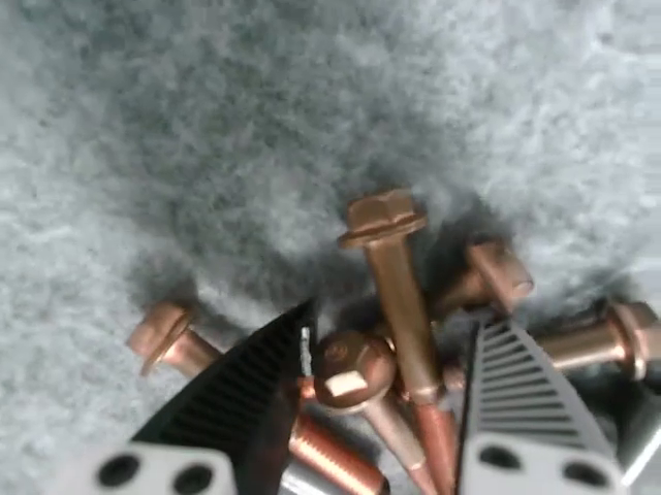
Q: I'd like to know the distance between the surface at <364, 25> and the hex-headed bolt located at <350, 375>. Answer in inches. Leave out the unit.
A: 2.9
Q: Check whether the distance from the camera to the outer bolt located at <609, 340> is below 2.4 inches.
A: Nope
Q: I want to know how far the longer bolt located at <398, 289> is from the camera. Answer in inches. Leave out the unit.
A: 4.2
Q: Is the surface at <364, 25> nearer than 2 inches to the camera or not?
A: Nope
